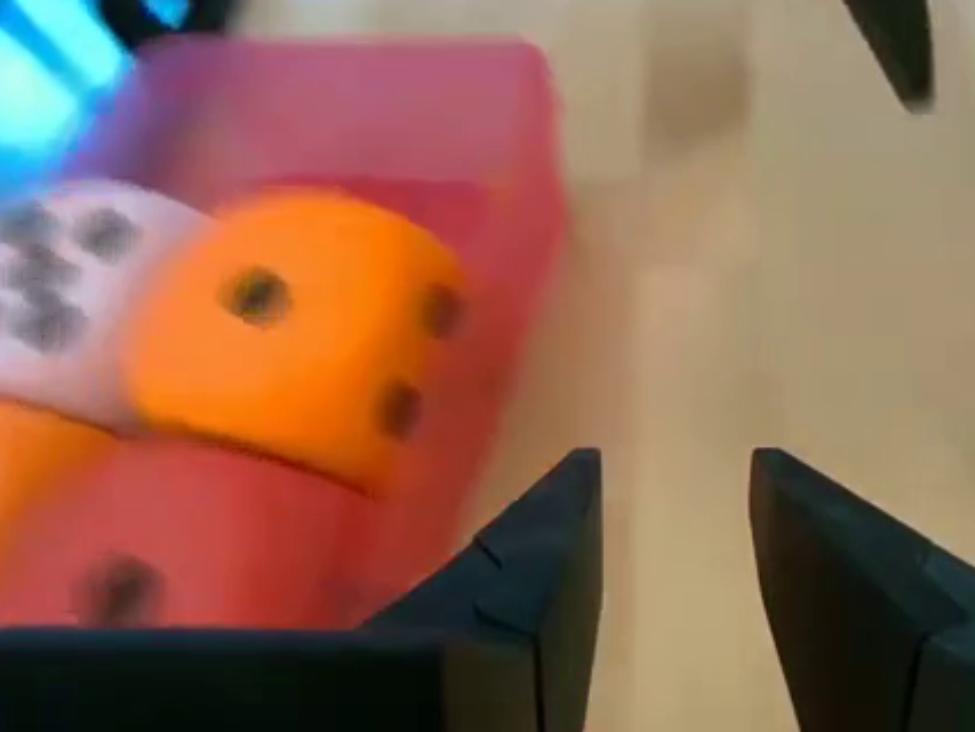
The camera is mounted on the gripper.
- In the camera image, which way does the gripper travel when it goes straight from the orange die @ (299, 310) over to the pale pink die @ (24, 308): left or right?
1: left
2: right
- 1
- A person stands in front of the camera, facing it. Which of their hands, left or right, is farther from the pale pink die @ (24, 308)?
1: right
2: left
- 2
